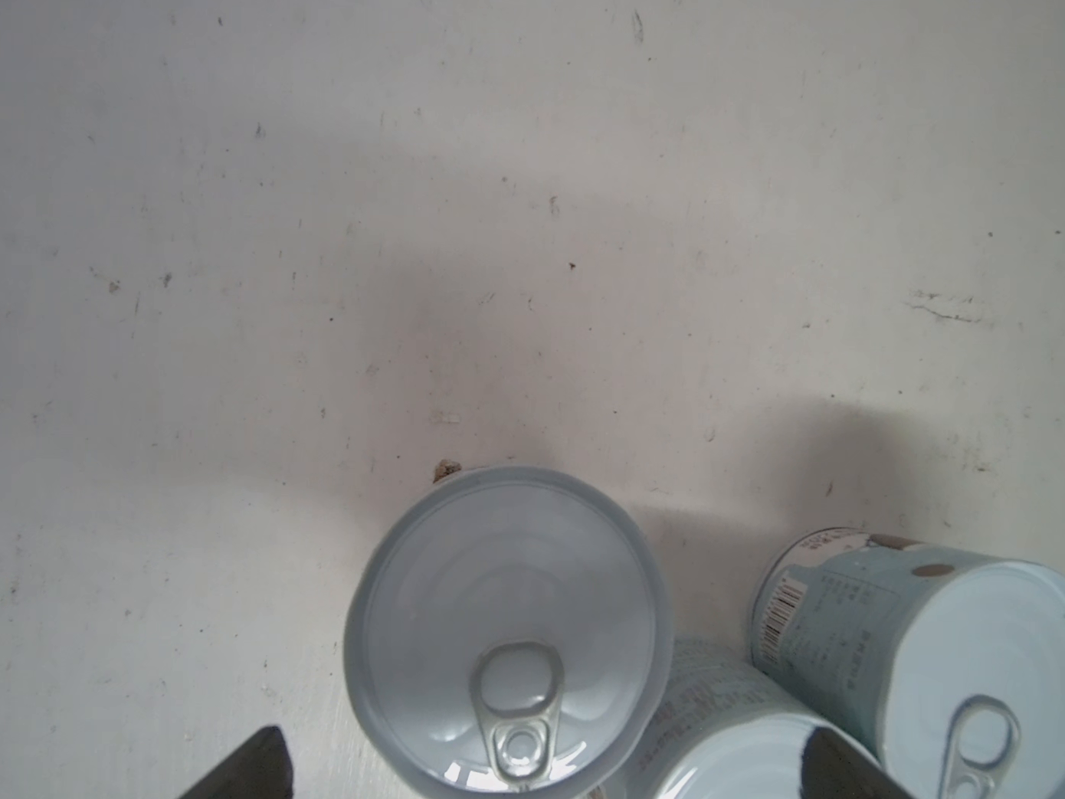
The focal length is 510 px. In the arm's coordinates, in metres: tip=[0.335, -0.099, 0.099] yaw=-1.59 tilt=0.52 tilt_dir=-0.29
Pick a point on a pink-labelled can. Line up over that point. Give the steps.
Pink-labelled can: at (506, 636)
Going straight down, the gripper lands at: (513, 705)
Error right in the image ≈ -0.001 m
Error up in the image ≈ 0.014 m
Image right, in the arm's axes = (cos(yaw), sin(yaw)) = (cos(-1.59), sin(-1.59)) = (-0.019, -1.000)
Image up, in the arm's axes = (-sin(yaw), cos(yaw)) = (1.000, -0.019)
Move = error right * image right + error up * image up = -0.001 * (-0.019, -1.000) + 0.014 * (1.000, -0.019) = (0.014, 0.001) m
New position = tip + move = (0.335, -0.099) + (0.014, 0.001) = (0.349, -0.098) m
Distance to move = sqrt(0.014^2 + 0.001^2) = 0.014 m
Lined up before moving (within 0.02 m)? 0.014 < 0.02, so yes
